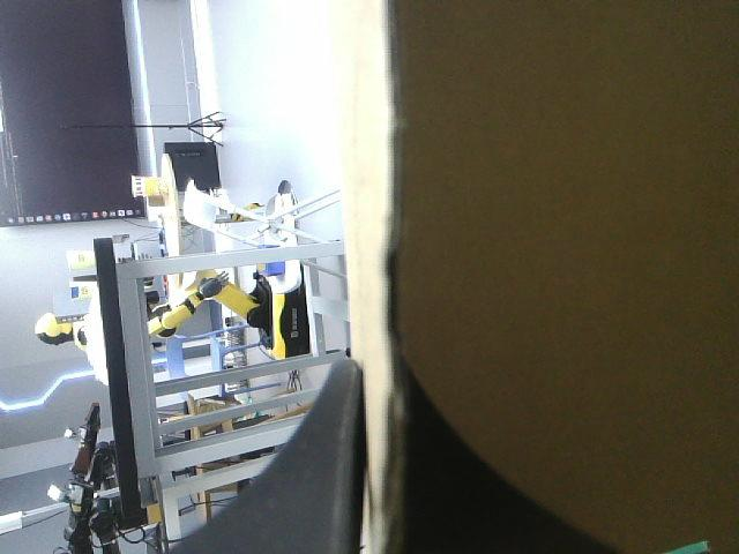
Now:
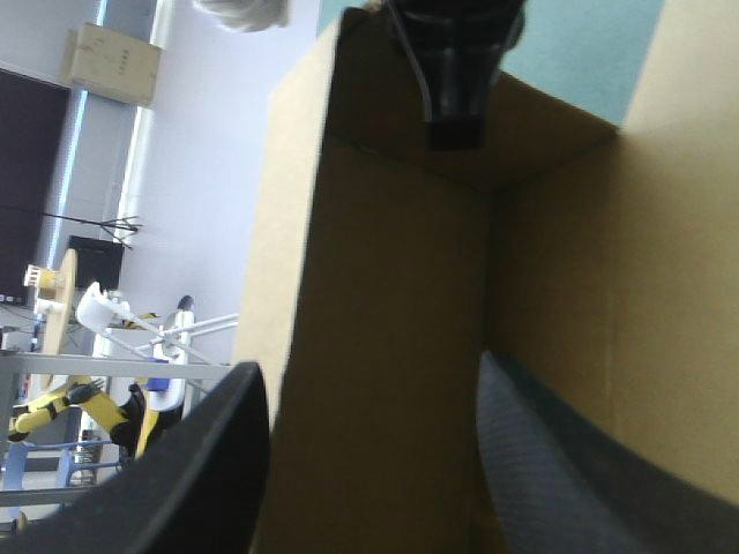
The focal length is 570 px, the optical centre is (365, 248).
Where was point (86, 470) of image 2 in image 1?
[236, 351]
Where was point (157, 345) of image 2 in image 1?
[265, 232]
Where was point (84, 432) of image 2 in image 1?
[227, 319]
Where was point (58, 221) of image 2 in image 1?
[149, 130]
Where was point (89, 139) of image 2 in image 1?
[154, 40]
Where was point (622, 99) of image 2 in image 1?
out of view
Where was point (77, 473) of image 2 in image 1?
[229, 355]
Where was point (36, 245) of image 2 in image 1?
[137, 158]
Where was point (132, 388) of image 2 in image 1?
[255, 276]
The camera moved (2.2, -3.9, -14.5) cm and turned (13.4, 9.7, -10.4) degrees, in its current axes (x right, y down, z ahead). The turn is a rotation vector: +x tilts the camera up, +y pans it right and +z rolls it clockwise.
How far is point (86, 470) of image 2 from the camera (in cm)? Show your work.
In image 1: (236, 351)
Lens distortion: small
Corrected for the turn = (236, 351) rotated by (-13.4, -9.7, 10.4) degrees = (84, 469)
Disparity in x = 84 - 86 = -2 px, too small to triangulate
Estimated depth ~ 415.0 cm
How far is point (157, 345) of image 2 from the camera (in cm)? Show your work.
In image 1: (265, 232)
Lens distortion: small
Corrected for the turn = (265, 232) rotated by (-13.4, -9.7, 10.4) degrees = (151, 341)
Disparity in x = 151 - 157 = -6 px, too small to triangulate
Estimated depth ~ 268.8 cm
